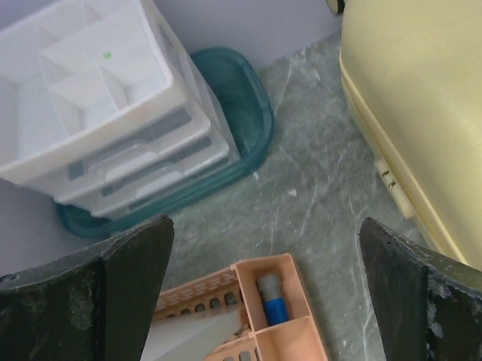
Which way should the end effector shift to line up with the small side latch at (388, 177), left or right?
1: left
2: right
2: right
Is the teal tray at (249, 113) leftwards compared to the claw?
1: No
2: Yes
2: Yes
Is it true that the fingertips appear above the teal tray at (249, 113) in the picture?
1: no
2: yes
1: no
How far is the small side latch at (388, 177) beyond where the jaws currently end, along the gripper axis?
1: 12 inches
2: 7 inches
2: 7 inches
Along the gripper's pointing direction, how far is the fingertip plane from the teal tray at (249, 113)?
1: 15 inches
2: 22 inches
1: 15 inches
